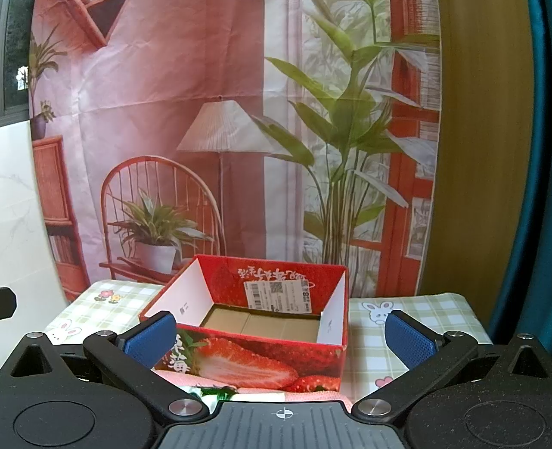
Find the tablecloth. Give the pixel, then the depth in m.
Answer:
[446,311], 0.631 m

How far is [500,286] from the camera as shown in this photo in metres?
0.698

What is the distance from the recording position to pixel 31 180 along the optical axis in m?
0.982

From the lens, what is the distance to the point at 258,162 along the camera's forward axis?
74.1cm

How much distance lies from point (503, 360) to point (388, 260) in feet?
2.352

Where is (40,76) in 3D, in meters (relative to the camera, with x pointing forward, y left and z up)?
(0.787, 0.805, 0.516)

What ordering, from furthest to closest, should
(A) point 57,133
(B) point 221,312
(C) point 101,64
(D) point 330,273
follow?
(A) point 57,133 → (C) point 101,64 → (B) point 221,312 → (D) point 330,273

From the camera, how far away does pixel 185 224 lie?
84.1 centimetres

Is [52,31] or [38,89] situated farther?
[38,89]

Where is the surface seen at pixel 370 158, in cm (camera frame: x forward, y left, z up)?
(67.8, -20.9, 14.6)

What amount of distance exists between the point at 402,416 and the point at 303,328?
581 millimetres

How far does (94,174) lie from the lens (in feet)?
2.809

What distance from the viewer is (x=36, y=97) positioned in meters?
0.815

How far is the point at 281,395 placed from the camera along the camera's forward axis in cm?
41.3

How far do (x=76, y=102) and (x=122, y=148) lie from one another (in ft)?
0.790

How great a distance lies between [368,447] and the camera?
44 millimetres

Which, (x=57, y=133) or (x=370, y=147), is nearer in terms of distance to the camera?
(x=370, y=147)

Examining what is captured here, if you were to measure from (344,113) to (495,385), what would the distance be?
2.211 ft
